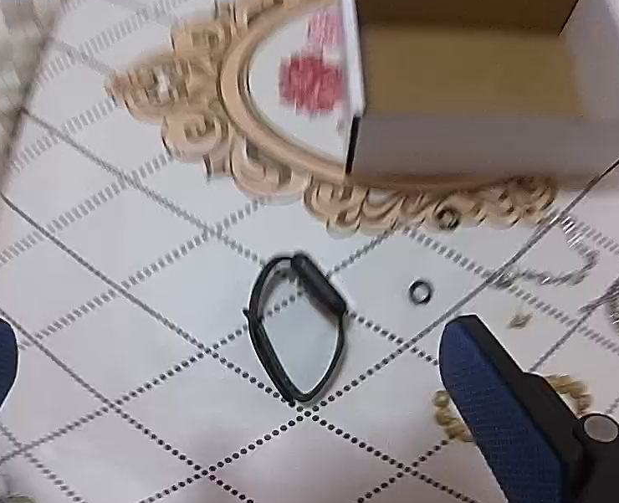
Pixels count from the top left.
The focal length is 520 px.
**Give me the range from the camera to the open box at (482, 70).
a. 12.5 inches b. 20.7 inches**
a.

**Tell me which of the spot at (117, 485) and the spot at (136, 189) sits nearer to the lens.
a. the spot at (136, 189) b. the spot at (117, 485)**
b.

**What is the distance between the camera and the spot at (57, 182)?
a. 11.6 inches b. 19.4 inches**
a.

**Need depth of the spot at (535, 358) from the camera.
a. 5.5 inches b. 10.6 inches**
b.

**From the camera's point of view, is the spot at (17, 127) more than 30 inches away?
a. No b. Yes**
a.

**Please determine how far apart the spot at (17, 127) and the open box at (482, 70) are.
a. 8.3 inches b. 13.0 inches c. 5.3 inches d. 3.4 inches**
b.

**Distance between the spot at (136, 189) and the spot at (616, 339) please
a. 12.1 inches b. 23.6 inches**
a.

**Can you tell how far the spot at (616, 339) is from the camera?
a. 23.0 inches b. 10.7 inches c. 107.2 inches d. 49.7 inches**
b.

